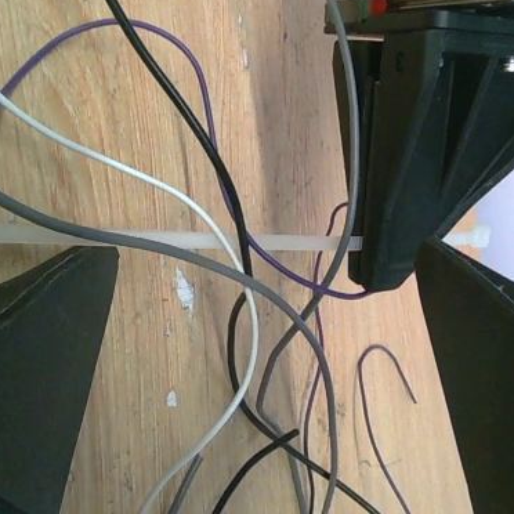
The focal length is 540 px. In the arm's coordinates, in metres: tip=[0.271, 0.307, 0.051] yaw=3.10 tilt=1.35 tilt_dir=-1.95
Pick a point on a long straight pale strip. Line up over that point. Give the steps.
Long straight pale strip: at (25, 231)
Where the gripper would land: (142, 266)
Offset right in the image ~ -0.046 m
Offset up in the image ~ 0.002 m
Image right, in the arm's axes = (cos(yaw), sin(yaw)) = (cos(3.10), sin(3.10)) = (-0.999, 0.042)
Image up, in the arm's axes = (-sin(yaw), cos(yaw)) = (-0.042, -0.999)
Move = offset right * image right + offset up * image up = -0.046 * (-0.999, 0.042) + 0.002 * (-0.042, -0.999) = (0.046, -0.004) m
Target = tip + move = (0.271, 0.307) + (0.046, -0.004) = (0.317, 0.303) m
Length of the move = sqrt(0.046**2 + (-0.004)**2) = 0.046 m
Already lined up (within 0.02 m)? 0.046 >= 0.02, so no
